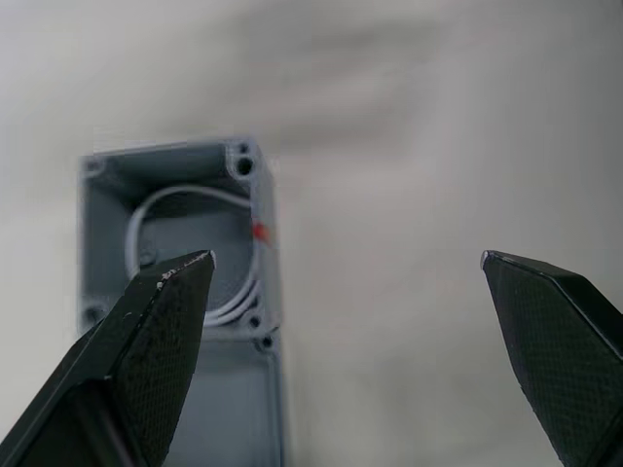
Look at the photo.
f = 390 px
Could you figure out which of point <265, 57> and point <190, 346> is farther away?
Point <265, 57> is the farther one.
For my depth test, please say which of point <570, 391> and point <378, 69> is the farther object.
Point <378, 69>, it's more distant.
Point <299, 412> is how far from the camera? No need to be exact.
About 168 millimetres from the camera.
